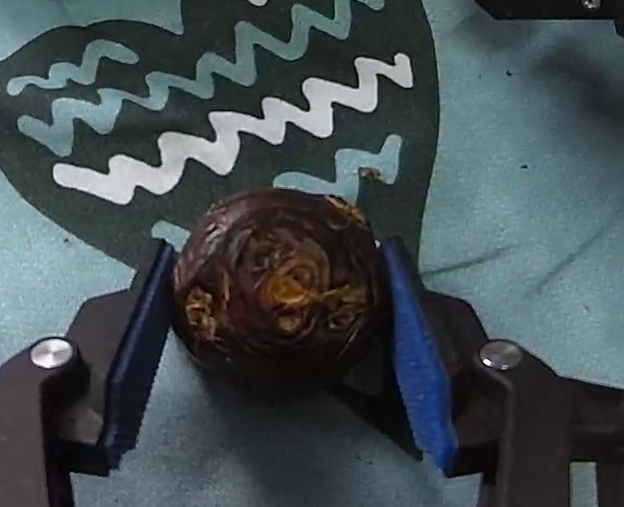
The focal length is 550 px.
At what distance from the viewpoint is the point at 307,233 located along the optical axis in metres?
0.110

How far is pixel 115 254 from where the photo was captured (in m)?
0.130

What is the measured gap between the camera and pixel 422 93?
15.2 cm

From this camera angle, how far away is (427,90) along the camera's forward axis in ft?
0.501

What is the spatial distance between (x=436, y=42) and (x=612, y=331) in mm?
102

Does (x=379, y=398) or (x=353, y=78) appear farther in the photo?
(x=353, y=78)

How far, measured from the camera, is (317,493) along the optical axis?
113 mm

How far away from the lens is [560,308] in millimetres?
130

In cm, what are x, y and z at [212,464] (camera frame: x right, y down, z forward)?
(-2.1, 4.8, 11.4)

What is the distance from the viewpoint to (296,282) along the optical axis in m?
0.107

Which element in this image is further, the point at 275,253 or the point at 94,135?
the point at 94,135

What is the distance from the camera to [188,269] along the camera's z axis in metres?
0.109

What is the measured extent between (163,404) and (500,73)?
13.4 cm

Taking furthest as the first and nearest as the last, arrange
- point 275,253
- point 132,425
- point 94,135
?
1. point 94,135
2. point 275,253
3. point 132,425

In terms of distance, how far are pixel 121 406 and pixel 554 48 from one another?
0.164m

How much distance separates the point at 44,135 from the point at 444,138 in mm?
111

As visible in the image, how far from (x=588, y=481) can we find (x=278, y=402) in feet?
0.256

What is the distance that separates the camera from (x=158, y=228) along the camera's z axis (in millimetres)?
132

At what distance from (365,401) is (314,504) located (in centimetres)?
2.6

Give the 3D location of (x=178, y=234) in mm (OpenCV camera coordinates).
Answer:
(-33, -4, 132)

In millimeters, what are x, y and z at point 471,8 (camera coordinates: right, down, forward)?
(55, -79, 164)

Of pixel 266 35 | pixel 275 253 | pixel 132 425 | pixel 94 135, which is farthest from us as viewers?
pixel 266 35

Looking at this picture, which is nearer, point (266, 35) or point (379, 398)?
point (379, 398)
